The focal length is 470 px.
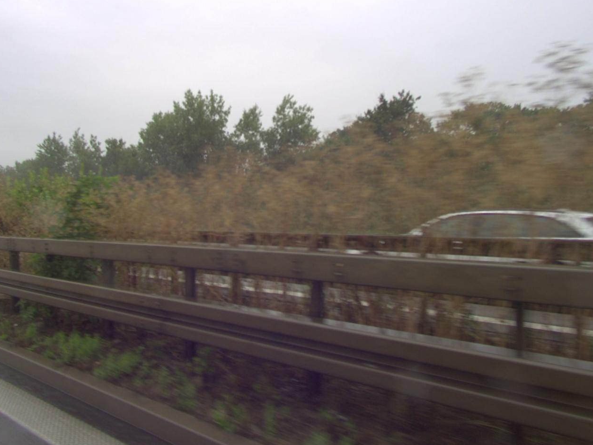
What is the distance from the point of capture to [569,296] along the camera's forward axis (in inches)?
97.3

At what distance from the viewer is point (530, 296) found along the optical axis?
256cm

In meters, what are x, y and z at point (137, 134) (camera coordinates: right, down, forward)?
(-15.91, -8.62, 45.59)

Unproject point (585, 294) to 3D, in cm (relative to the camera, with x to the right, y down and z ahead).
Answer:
(134, 33, 242)

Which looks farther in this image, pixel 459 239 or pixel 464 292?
pixel 459 239

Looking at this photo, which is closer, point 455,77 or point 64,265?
point 455,77

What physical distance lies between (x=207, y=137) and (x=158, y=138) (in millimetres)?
5302

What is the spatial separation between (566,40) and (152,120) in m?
47.1

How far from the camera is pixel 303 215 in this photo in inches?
195

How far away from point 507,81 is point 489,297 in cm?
155

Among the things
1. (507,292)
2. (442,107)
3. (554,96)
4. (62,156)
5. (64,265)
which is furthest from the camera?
(62,156)

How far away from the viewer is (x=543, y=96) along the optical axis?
3.40 metres

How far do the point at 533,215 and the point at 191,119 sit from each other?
127 ft

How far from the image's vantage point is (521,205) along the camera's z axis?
321cm

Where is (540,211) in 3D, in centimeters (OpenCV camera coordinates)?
(157, -7, 331)

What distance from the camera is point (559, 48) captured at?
3.19m

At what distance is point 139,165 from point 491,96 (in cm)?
4382

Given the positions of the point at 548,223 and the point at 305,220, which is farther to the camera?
the point at 305,220

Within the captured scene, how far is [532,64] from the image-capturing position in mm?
3478

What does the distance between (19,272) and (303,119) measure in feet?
94.6

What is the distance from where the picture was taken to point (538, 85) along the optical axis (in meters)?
3.33

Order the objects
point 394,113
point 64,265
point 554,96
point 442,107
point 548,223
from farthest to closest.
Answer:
point 394,113 → point 64,265 → point 442,107 → point 554,96 → point 548,223

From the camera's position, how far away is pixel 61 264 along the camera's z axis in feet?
24.8
